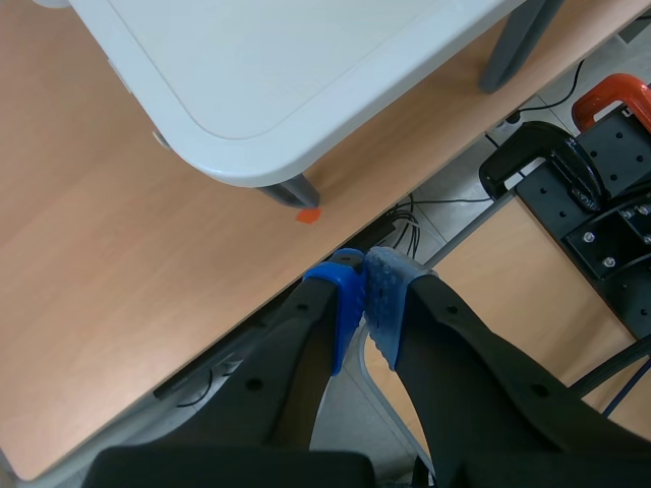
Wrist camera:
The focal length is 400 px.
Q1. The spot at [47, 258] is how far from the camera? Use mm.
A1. 513 millimetres

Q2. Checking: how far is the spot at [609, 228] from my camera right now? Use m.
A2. 0.380 metres

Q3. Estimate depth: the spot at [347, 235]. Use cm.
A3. 45.8 centimetres

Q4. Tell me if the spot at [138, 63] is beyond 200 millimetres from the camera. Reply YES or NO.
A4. YES

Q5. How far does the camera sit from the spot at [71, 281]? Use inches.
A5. 20.0 inches

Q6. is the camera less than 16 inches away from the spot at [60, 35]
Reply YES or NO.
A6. NO

